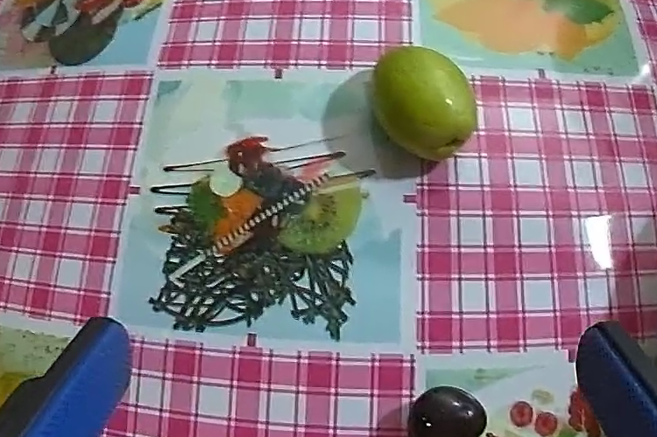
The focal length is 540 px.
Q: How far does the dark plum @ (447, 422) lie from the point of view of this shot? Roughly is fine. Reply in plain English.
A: Around 0.16 metres.
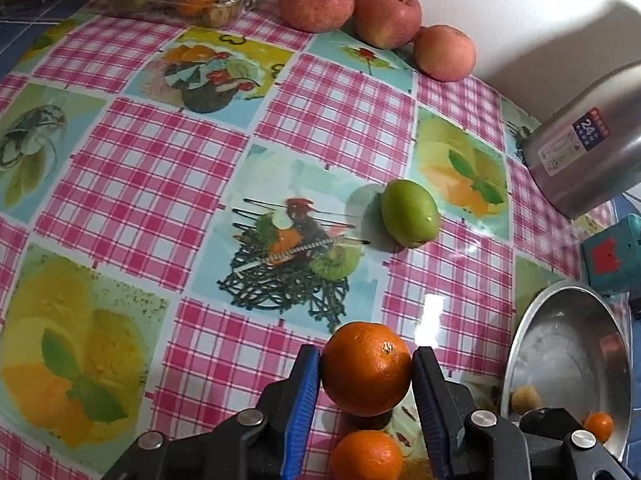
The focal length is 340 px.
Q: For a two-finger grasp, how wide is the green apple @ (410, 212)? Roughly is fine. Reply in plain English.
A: Around 0.04 metres across.
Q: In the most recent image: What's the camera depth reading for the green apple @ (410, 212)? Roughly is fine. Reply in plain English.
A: It's roughly 0.22 metres from the lens.
